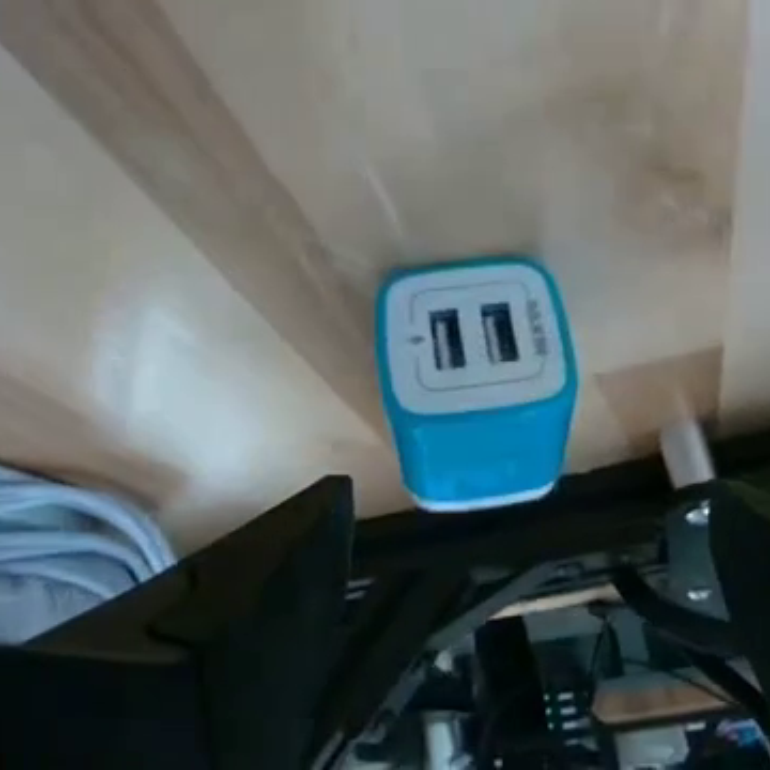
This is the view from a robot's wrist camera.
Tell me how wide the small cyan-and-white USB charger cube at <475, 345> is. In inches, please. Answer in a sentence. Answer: To grasp the small cyan-and-white USB charger cube at <475, 345>, the gripper must open about 1.3 inches.
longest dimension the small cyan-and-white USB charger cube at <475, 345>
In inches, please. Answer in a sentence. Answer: End to end, the small cyan-and-white USB charger cube at <475, 345> spans about 1.8 inches.
